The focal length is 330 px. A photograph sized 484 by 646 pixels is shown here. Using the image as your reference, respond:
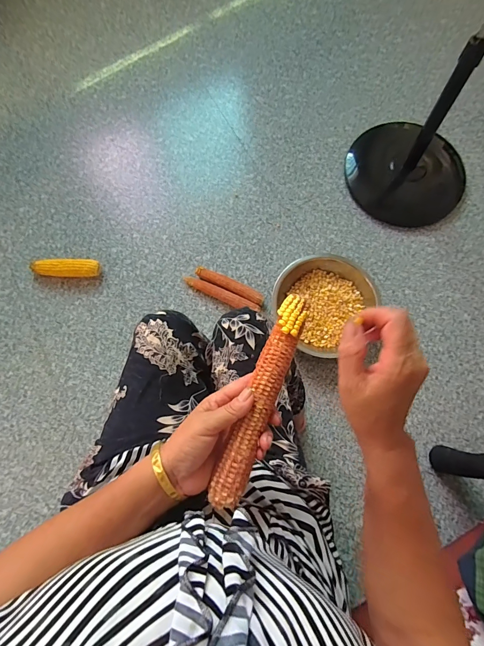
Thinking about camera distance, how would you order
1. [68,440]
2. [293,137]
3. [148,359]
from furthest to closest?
[293,137], [68,440], [148,359]

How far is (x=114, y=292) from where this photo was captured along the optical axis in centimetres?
96.5

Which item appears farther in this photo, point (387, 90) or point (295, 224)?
point (387, 90)

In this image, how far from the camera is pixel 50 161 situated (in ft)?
3.532

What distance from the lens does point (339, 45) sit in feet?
4.044

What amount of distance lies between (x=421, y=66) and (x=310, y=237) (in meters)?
0.804

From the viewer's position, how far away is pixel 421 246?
1007mm

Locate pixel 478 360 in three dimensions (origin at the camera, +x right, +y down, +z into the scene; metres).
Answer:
(0.651, 0.102, 0.922)

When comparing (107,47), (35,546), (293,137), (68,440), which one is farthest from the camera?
(107,47)

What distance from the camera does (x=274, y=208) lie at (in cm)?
104.0

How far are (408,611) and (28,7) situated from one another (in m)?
2.042

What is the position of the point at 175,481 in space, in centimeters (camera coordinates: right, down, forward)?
(-6.0, 14.5, 30.5)

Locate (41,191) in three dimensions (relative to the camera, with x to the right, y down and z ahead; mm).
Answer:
(-629, -412, 1050)

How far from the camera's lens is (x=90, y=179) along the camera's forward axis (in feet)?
3.495

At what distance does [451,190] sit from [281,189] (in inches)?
23.78

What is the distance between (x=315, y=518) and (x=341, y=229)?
2.746 ft

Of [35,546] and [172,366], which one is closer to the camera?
[35,546]

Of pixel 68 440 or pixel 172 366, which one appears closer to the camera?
pixel 172 366

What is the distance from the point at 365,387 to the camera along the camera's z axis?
0.890ft

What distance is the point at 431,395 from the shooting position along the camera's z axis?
90.1 centimetres

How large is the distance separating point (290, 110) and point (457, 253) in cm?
72.0

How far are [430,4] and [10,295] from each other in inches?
71.14

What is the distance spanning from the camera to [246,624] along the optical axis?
189mm
